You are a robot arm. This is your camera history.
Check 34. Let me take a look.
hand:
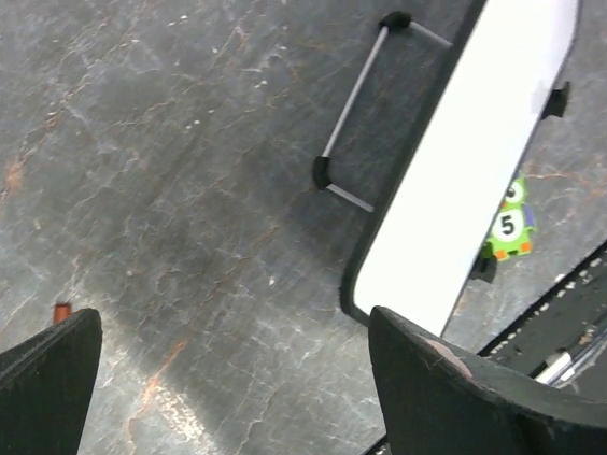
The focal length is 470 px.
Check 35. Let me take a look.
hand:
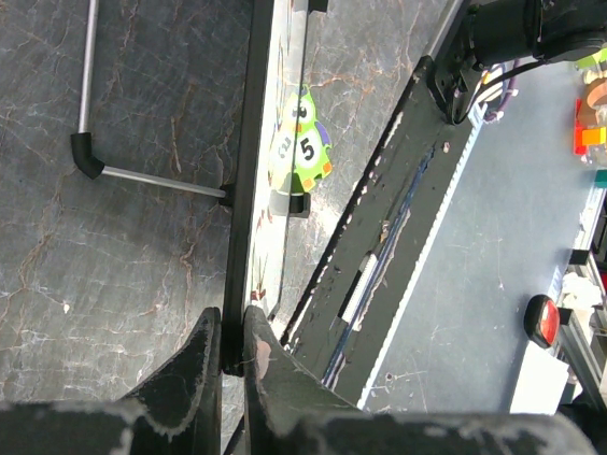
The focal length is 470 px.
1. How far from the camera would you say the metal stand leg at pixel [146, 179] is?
28.3 cm
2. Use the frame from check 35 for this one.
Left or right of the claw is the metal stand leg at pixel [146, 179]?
Left
